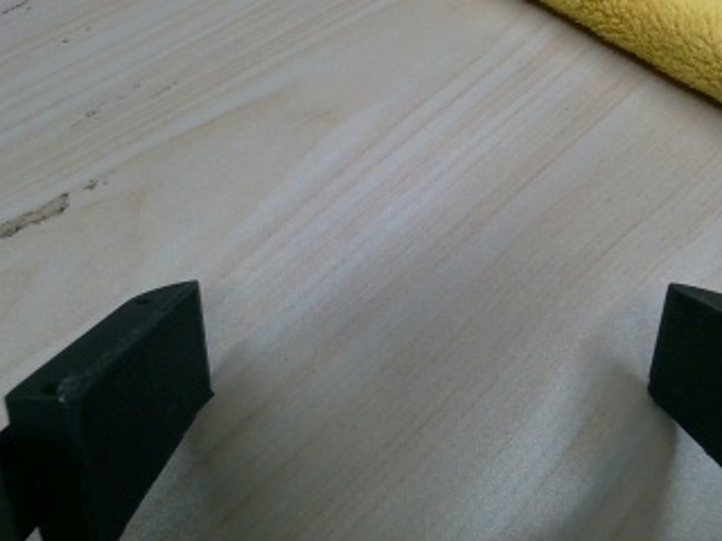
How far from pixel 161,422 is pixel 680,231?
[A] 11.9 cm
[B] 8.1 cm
[A]

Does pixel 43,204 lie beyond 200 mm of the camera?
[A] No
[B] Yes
[A]

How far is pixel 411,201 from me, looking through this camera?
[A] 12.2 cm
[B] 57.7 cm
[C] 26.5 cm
[A]

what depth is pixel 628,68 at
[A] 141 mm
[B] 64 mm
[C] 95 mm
[A]

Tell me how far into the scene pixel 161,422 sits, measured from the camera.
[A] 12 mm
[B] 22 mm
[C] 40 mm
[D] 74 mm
[D]

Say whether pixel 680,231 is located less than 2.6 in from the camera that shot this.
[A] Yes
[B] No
[B]

